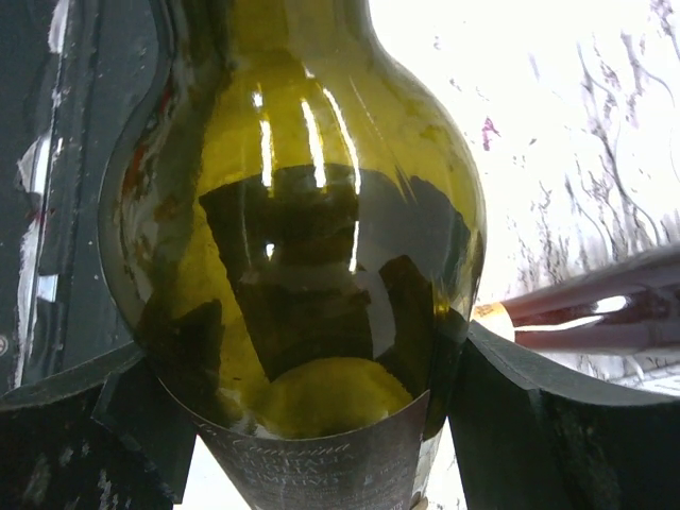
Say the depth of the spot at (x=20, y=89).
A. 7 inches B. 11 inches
B
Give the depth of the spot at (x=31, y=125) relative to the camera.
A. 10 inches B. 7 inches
A
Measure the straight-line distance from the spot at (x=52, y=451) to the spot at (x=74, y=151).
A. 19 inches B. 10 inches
B
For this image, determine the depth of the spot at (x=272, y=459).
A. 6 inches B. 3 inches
B
